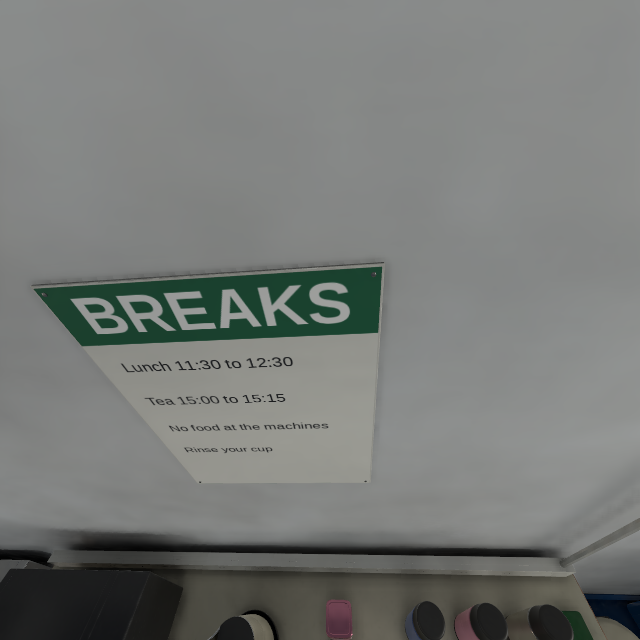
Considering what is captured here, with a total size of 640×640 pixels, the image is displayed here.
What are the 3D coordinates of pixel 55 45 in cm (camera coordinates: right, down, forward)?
(-19.5, -20.2, 20.0)

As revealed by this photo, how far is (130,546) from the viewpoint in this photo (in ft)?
3.506

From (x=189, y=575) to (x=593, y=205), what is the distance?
4.852ft

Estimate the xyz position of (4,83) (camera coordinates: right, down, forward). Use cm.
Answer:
(-24.9, -18.6, 21.4)

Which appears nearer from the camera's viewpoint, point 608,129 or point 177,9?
point 177,9

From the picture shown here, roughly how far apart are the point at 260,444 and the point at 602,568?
151.7 cm

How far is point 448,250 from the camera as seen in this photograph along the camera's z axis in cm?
28.8

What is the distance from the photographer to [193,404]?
18.22 inches

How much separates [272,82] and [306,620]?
1.344m

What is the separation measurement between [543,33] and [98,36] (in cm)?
31.6

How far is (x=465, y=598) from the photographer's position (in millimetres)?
894

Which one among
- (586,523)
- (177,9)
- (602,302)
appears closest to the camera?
(177,9)

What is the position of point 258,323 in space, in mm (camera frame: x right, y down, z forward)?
(-79, 4, 350)

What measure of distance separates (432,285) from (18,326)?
21.55 inches

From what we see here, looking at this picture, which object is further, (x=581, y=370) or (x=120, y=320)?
(x=581, y=370)

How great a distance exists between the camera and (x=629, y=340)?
1.168ft

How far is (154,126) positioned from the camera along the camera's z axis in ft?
0.751

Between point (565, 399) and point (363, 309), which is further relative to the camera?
point (565, 399)

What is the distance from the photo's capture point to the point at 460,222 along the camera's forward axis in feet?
0.885

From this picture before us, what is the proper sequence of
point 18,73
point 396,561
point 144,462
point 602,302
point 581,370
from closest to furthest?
point 18,73, point 602,302, point 581,370, point 144,462, point 396,561

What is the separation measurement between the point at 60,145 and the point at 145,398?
1.194 ft

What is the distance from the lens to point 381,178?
0.813 ft

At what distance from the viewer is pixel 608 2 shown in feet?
0.590
